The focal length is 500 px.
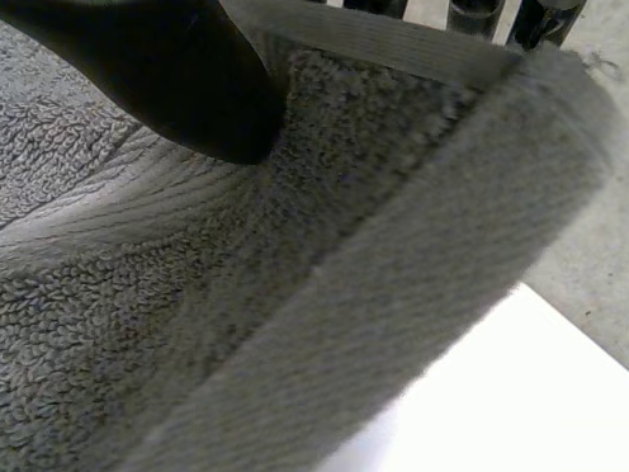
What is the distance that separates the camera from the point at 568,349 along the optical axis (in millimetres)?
458

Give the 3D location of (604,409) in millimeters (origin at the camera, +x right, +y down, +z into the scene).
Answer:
(235, 140, 407)

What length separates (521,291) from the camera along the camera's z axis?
19.86 inches

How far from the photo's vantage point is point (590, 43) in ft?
1.550

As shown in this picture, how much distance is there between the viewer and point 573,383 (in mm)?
413

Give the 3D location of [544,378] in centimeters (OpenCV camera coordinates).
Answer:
(18.1, 11.2, 39.5)

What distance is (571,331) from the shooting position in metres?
0.492

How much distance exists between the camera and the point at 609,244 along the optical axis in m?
0.486

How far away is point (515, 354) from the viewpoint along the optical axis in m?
0.402

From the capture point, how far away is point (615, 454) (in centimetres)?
36.6

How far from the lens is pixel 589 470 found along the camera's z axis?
0.339m
